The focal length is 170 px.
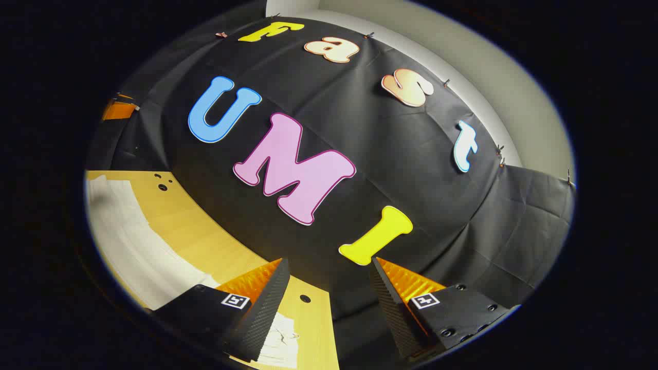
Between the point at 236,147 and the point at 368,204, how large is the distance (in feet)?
1.852

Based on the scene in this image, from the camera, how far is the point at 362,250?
2.014ft

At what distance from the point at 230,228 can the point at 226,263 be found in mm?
217

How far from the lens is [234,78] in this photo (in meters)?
0.482

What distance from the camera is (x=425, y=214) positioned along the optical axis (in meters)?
0.583

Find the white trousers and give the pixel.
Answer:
(131, 231)

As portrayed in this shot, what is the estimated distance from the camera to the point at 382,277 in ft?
0.328

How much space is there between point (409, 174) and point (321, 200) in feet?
1.130

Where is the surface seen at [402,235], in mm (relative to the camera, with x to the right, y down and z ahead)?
(294, 215, 601)

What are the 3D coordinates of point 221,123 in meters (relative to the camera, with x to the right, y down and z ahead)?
(-0.443, -0.304, 0.516)

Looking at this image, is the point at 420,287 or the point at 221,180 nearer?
the point at 420,287

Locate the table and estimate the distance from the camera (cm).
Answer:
(200, 231), 52.8 cm

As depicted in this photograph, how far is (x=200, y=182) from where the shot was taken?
0.598 m

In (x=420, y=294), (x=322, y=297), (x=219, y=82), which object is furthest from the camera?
(x=322, y=297)

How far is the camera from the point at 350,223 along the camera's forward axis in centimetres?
60.1

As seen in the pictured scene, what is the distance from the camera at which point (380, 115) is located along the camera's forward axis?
53.0 centimetres

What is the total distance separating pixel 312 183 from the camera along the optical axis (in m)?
0.572

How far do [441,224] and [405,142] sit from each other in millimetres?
434

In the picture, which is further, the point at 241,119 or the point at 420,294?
the point at 241,119
